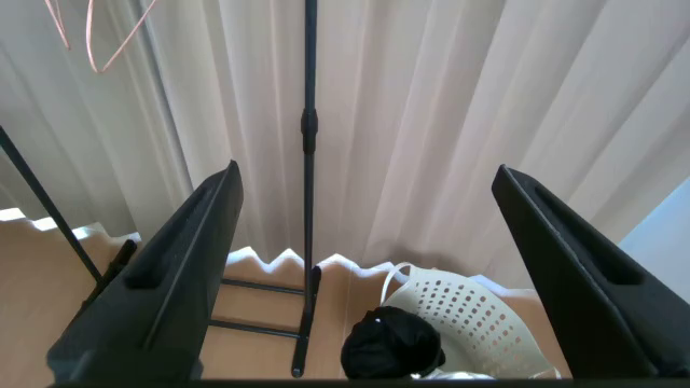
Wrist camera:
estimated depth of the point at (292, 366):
112.4 centimeters
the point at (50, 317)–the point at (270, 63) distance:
115.6 centimeters
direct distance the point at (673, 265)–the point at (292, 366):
113.1 centimeters
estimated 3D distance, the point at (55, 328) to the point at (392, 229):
118.8 centimeters
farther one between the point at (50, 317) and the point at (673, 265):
the point at (50, 317)
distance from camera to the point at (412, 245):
126.9 centimeters
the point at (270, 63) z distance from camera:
85.8 centimeters
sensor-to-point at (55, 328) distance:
116.1 centimeters
